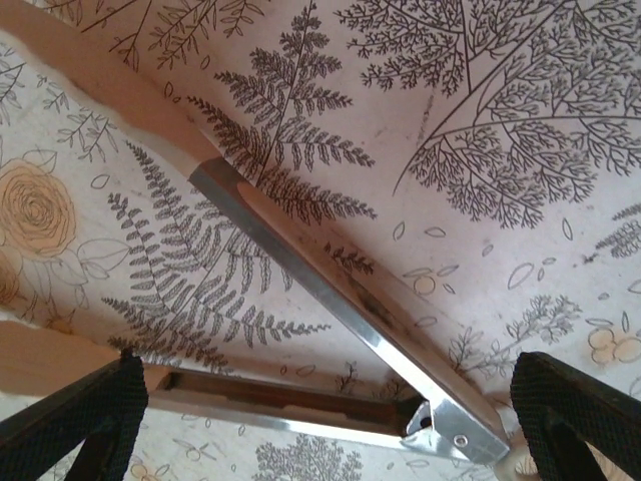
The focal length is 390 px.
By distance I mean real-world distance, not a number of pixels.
Question: how far is it the spot at column 365, row 65 to the spot at column 84, row 142
Answer: 108 millimeters.

Question: Give the 3D distance separating the spot at column 455, row 116 and the spot at column 63, row 281.
Answer: 167 millimeters.

Question: How far away does the spot at column 599, row 32 sit from the point where this was shot?
Answer: 112 millimeters.

